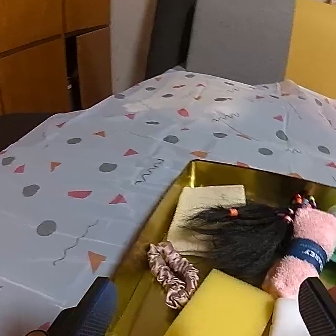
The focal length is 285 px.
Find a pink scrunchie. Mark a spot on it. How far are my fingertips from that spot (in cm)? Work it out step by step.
Where the fingertips would meet: pixel (206, 275), depth ~ 13.1 cm
Pink scrunchie: pixel (172, 272), depth ~ 29.2 cm
Ahead = object depth - fingertip depth = 29.2 - 13.1 = 16.1 cm
Right of the fingertips ~ -3.6 cm
Down from the fingertips ~ 4.0 cm
Distance = sqrt(ahead**2 + right**2 + down**2) = sqrt(16.1**2 + (-3.6)**2 + 4.0**2) = 17.0 cm
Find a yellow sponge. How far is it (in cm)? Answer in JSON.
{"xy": [214, 334], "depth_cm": 20.9}
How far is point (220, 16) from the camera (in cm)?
91.2
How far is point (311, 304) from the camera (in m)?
0.099
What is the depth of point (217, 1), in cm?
89.5
